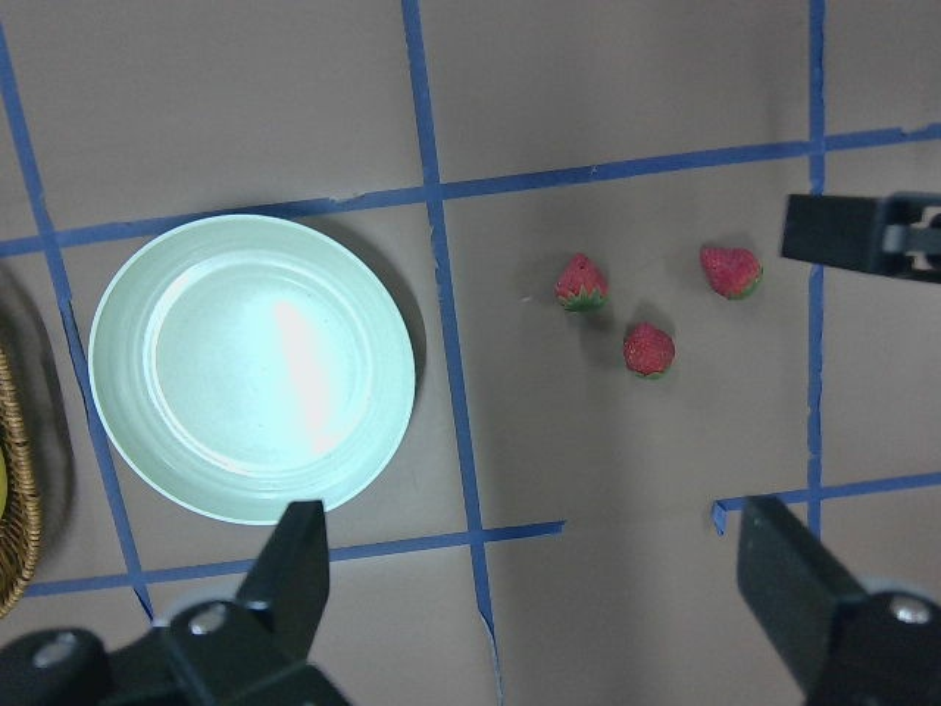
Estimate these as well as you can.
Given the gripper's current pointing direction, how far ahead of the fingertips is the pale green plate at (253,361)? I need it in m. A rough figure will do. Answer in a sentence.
Along the gripper's pointing direction, the pale green plate at (253,361) lies ahead of the fingertips by 0.28m.

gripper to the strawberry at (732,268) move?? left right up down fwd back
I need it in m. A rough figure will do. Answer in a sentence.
Your fingertips get to the strawberry at (732,268) if you move the hand 0.13m to the right, 0.03m up and 0.27m forward.

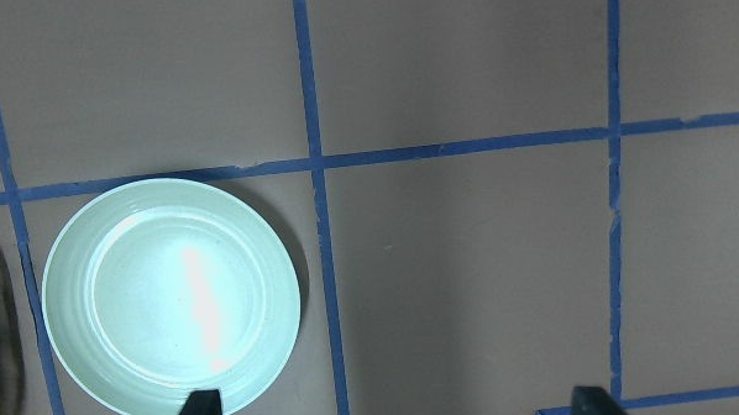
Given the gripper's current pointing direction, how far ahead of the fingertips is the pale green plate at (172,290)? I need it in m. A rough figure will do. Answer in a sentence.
Along the gripper's pointing direction, the pale green plate at (172,290) lies ahead of the fingertips by 0.30m.

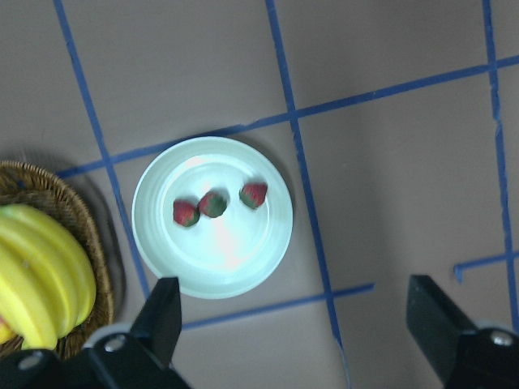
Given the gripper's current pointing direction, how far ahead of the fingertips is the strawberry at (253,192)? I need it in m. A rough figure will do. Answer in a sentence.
Along the gripper's pointing direction, the strawberry at (253,192) lies ahead of the fingertips by 0.29m.

